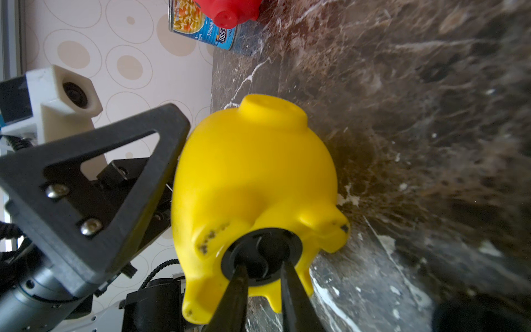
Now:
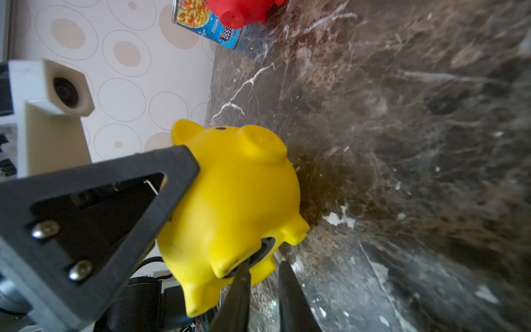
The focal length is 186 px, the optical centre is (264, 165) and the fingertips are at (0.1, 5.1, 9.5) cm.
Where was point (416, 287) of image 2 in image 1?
[423, 253]
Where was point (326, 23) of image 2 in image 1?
[316, 10]
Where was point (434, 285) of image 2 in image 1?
[440, 248]
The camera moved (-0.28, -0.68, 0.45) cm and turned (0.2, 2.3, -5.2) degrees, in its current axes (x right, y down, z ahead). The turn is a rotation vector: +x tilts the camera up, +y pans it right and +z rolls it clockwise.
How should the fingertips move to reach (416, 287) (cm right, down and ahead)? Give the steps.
Same point in image 1: (423, 253)
Lens distortion: small, but non-square pixels can throw off triangulation
Depth ≈ 8.2 cm
Right of the camera ≈ 6.8 cm
Down from the camera ≈ 5.1 cm
Offset = (right, down, depth) - fingertips = (6.8, 5.1, 8.2) - (0.1, 5.1, 9.5) = (6.7, 0.0, -1.3) cm
Would closing now pinch that exact spot? no
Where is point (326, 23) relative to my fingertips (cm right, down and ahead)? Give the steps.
Same point in image 1: (316, 10)
Lens distortion: small
Without the rotation = (316, 10) rotated by (-0.2, -2.3, 5.2) degrees = (321, 18)
Parallax in x = 321 - 326 = -5 px, too small to triangulate
Depth ≈ 15.1 cm
Right of the camera ≈ 5.0 cm
Down from the camera ≈ -10.8 cm
Offset = (right, down, depth) - fingertips = (5.0, -10.8, 15.1) - (0.1, 5.1, 9.5) = (4.9, -15.9, 5.6) cm
Would closing now pinch that exact spot? no
